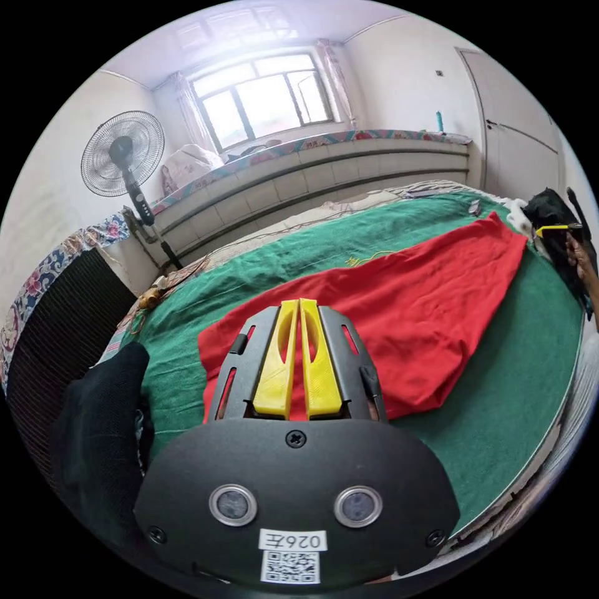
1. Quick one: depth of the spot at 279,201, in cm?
116.3 cm
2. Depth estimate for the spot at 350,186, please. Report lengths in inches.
47.0 in
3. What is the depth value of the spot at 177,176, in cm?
140.5 cm
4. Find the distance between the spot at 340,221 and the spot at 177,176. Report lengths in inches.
86.5 in
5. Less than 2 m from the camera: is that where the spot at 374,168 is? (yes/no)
yes
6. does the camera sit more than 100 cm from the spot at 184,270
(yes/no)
no
